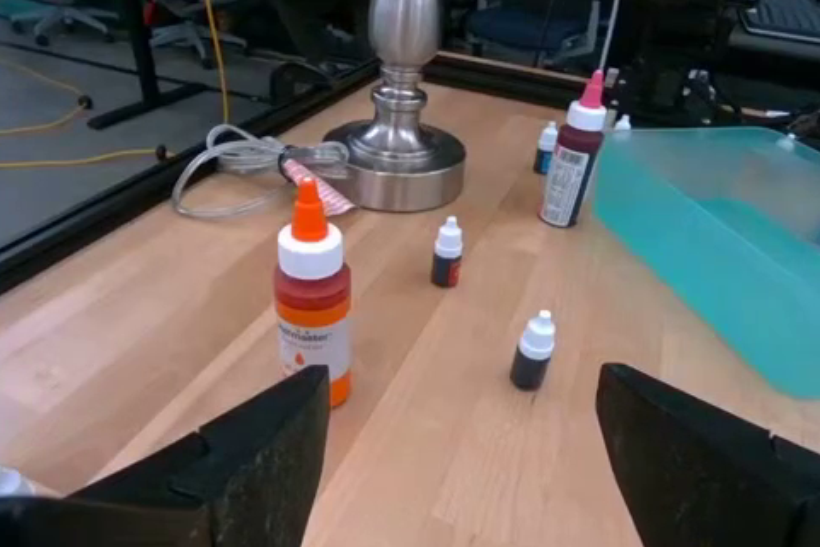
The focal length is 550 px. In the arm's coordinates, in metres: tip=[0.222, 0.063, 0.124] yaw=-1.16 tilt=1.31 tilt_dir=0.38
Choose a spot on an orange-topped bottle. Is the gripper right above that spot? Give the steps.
Orange-topped bottle: at (314, 271)
Where the gripper would land: below the picture
Offset right in the picture ≈ -0.049 m
Offset up in the picture ≈ 0.118 m
Picture right, in the arm's axes = (cos(yaw), sin(yaw)) = (cos(-1.16), sin(-1.16)) = (0.399, -0.917)
Picture up, in the arm's axes = (-sin(yaw), cos(yaw)) = (0.917, 0.399)
Move = offset right × picture right + offset up × picture up = -0.049 × (0.399, -0.917) + 0.118 × (0.917, 0.399) = (0.089, 0.092) m
Goal = tip + move = (0.222, 0.063) + (0.089, 0.092) = (0.311, 0.155) m
Length of the move = √(0.089² + 0.092²) = 0.128 m
Lined up (within 0.02 m)? 0.128 ≥ 0.02, so no
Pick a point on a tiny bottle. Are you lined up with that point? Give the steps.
Tiny bottle: at (450, 236)
Where the gripper would land: below the picture
Offset right in the picture ≈ 0.020 m
Offset up in the picture ≈ 0.238 m
Picture right, in the arm's axes = (cos(yaw), sin(yaw)) = (cos(-1.16), sin(-1.16)) = (0.399, -0.917)
Picture up, in the arm's axes = (-sin(yaw), cos(yaw)) = (0.917, 0.399)
Move = offset right × picture right + offset up × picture up = 0.020 × (0.399, -0.917) + 0.238 × (0.917, 0.399) = (0.226, 0.077) m
Goal = tip + move = (0.222, 0.063) + (0.226, 0.077) = (0.448, 0.140) m
Length of the move = √(0.226² + 0.077²) = 0.239 m
Lined up (within 0.02 m)? 0.239 ≥ 0.02, so no
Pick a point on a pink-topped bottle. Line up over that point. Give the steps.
Pink-topped bottle: at (578, 143)
Where the gripper would land: below the picture
Offset right in the picture ≈ 0.115 m
Offset up in the picture ≈ 0.324 m
Picture right, in the arm's axes = (cos(yaw), sin(yaw)) = (cos(-1.16), sin(-1.16)) = (0.399, -0.917)
Picture up, in the arm's axes = (-sin(yaw), cos(yaw)) = (0.917, 0.399)
Move = offset right × picture right + offset up × picture up = 0.115 × (0.399, -0.917) + 0.324 × (0.917, 0.399) = (0.343, 0.024) m
Goal = tip + move = (0.222, 0.063) + (0.343, 0.024) = (0.565, 0.087) m
Length of the move = √(0.343² + 0.024²) = 0.344 m
Already lined up (within 0.02 m)? 0.344 ≥ 0.02, so no
